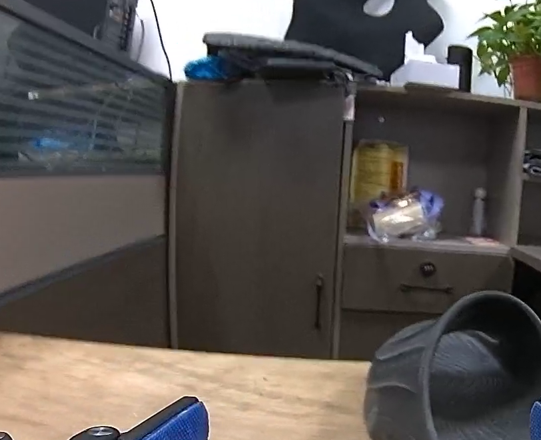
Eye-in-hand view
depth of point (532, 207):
52.2 inches
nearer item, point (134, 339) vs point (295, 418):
point (295, 418)
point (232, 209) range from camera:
46.1 inches
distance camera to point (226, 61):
44.8 inches
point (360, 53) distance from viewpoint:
50.3 inches
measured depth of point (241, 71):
45.0 inches
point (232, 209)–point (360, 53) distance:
21.3 inches
